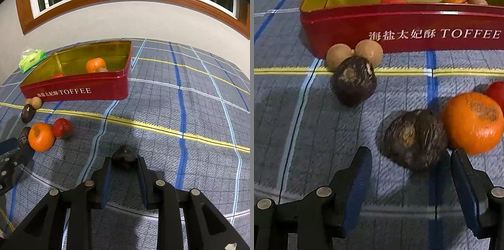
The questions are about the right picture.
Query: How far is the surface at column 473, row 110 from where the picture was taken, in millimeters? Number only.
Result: 113
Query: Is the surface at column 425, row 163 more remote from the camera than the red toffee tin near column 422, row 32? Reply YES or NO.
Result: NO
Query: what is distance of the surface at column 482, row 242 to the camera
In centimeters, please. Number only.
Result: 10.4
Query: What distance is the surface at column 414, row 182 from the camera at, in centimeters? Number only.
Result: 12.7
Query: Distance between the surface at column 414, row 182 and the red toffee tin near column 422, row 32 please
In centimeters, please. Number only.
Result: 11.9
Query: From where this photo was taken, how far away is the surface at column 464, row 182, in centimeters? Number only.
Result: 8.6
